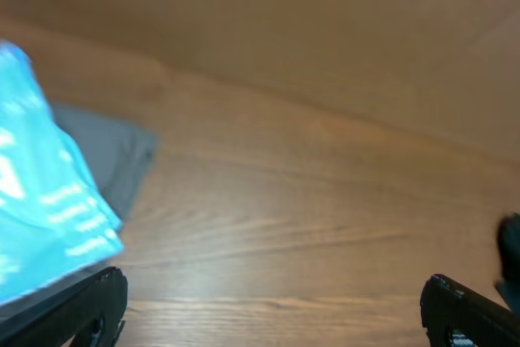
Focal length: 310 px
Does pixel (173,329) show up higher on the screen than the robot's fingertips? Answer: no
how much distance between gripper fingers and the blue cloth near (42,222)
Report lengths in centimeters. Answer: 31.5
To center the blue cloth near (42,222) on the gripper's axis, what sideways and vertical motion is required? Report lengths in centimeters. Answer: left 23.2, then down 10.6
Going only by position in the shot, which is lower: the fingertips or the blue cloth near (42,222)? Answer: the fingertips
